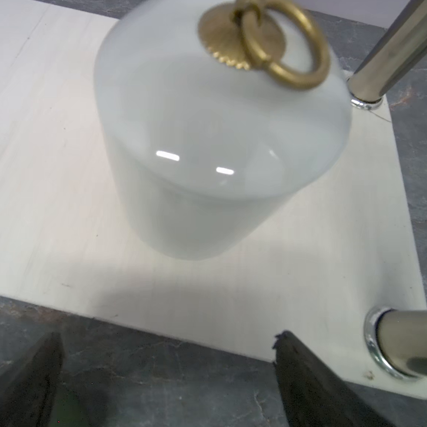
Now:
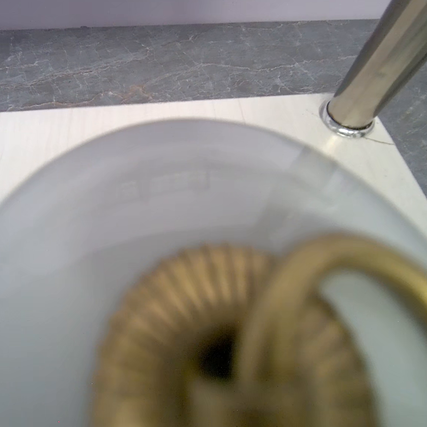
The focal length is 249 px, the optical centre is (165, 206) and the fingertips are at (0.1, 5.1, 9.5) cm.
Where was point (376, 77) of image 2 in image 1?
[389, 57]
